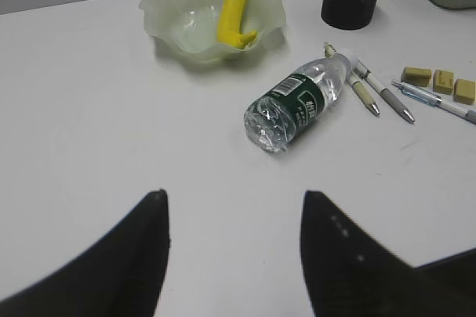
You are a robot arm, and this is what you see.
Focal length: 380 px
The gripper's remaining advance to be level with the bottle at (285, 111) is 28.3 centimetres.
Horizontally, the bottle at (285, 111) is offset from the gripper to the right.
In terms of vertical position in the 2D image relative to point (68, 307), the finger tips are further up.
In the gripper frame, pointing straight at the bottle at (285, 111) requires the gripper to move down.
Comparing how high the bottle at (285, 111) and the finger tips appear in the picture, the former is higher.
